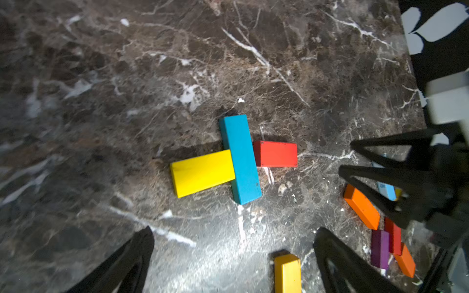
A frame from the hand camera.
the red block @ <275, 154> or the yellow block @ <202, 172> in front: yellow block
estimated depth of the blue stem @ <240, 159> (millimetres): 179
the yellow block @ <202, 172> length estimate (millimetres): 61
